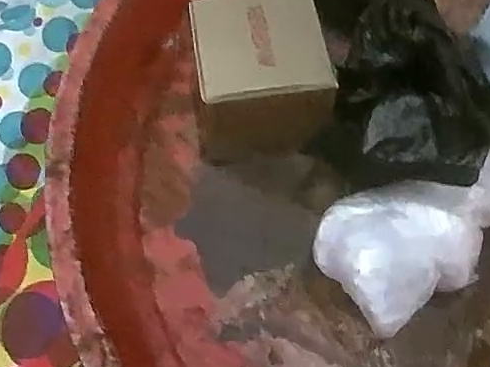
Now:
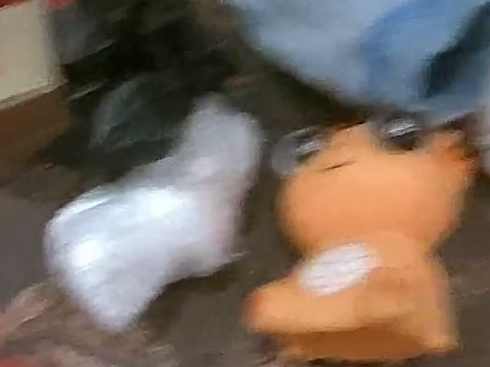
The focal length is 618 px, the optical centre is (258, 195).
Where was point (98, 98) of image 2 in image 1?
[370, 106]
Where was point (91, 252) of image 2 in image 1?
[374, 259]
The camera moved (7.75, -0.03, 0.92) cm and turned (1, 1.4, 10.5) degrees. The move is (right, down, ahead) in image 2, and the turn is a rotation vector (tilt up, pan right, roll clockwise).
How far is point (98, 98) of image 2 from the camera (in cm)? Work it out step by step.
In image 1: (370, 106)
Lens distortion: too large to triangulate
Estimated depth: about 19.2 cm
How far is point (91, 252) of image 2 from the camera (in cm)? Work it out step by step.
In image 1: (374, 259)
Lens distortion: too large to triangulate
Estimated depth: about 16.4 cm
